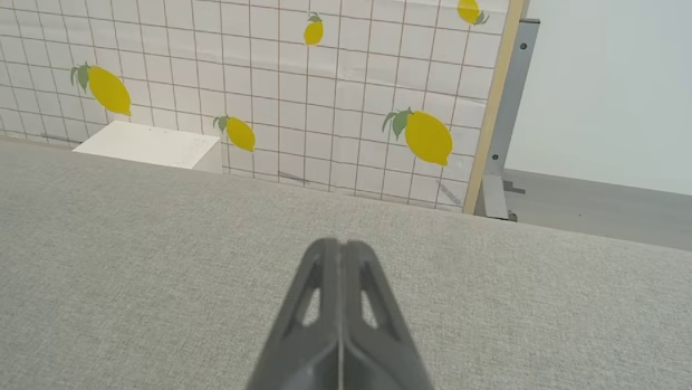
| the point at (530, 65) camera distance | 103.6 cm |
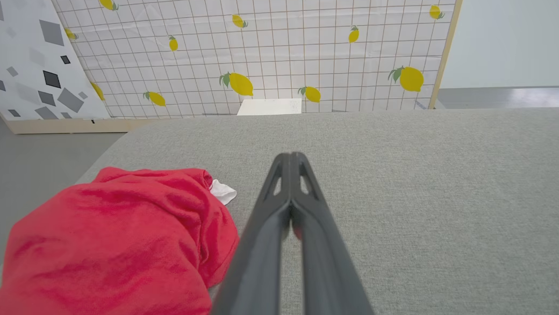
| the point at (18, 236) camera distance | 16.9 cm |
